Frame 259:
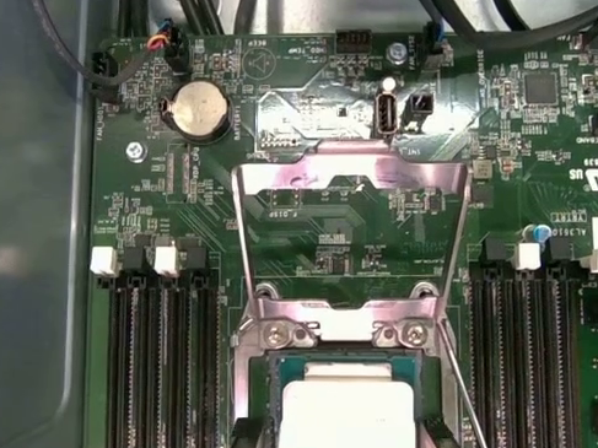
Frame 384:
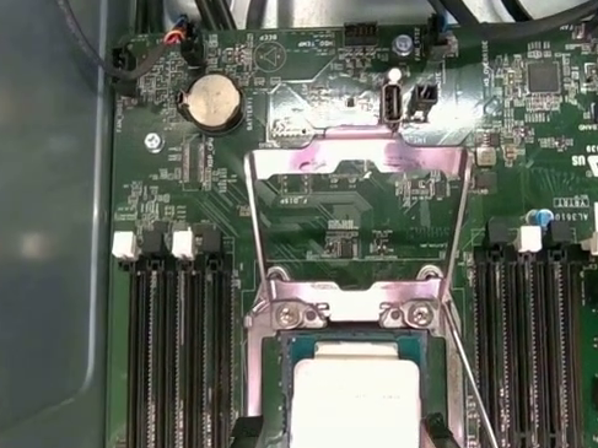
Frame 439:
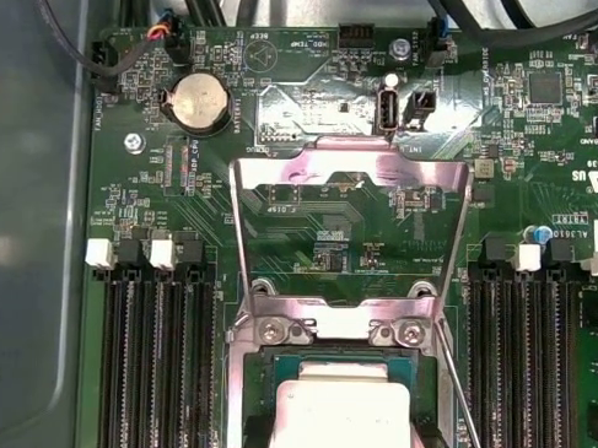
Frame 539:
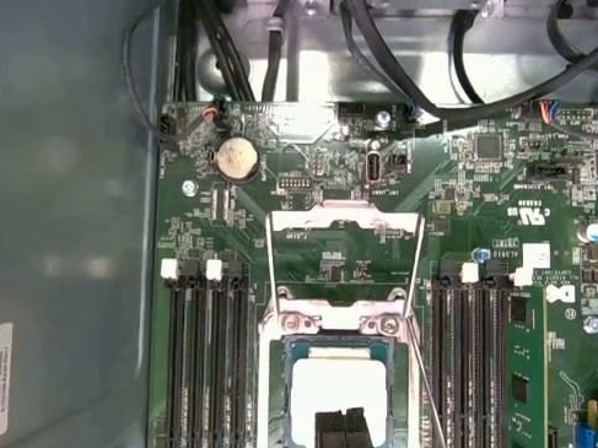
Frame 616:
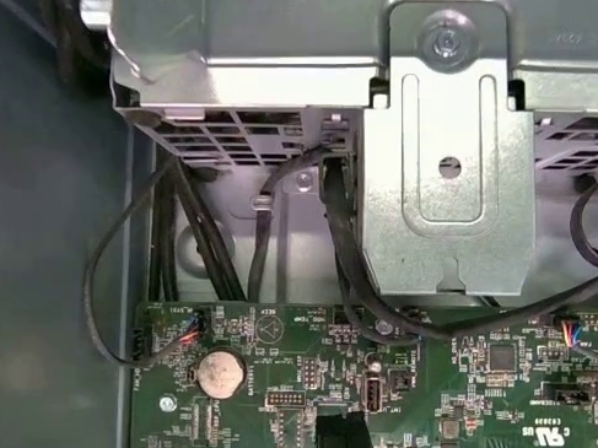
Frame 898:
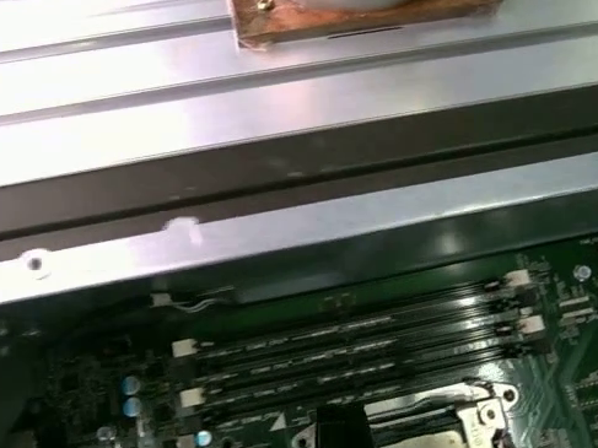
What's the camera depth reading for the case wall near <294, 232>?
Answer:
Approximately 0.078m.
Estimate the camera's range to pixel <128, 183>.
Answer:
Approximately 0.079m.
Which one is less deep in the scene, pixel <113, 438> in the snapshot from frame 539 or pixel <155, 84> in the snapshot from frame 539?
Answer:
Pixel <113, 438> in the snapshot from frame 539.
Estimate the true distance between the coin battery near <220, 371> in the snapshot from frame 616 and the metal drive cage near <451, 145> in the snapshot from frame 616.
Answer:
Approximately 0.135m.
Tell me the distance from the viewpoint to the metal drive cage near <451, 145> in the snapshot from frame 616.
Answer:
Approximately 0.136m.
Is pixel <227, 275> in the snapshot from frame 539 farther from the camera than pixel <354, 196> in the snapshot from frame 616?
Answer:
Yep.
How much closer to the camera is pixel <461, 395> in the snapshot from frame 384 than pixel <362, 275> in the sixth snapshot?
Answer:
0.045m.
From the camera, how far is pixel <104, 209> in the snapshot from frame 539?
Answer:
Approximately 0.194m.
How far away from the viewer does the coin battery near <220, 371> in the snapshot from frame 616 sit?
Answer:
Approximately 0.208m.
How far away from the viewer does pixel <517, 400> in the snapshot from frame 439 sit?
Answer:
Approximately 0.157m.
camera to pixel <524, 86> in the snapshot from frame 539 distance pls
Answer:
Approximately 0.252m.
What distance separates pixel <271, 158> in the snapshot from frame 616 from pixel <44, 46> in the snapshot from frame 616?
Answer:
Approximately 0.094m.
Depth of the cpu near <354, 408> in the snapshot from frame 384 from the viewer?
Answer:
Approximately 0.162m.
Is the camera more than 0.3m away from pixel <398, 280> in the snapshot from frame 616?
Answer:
Nope.
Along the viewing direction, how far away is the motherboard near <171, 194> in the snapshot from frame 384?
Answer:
Approximately 0.185m.
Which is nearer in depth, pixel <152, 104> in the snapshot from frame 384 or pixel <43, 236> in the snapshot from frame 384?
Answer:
Pixel <43, 236> in the snapshot from frame 384.
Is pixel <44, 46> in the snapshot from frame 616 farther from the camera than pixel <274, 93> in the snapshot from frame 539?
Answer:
Nope.
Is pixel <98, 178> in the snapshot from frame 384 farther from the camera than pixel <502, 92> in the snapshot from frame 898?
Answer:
Nope.
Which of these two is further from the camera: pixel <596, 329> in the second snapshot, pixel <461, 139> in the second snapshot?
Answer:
Pixel <461, 139> in the second snapshot.
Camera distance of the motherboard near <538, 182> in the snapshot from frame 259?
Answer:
Approximately 0.170m.
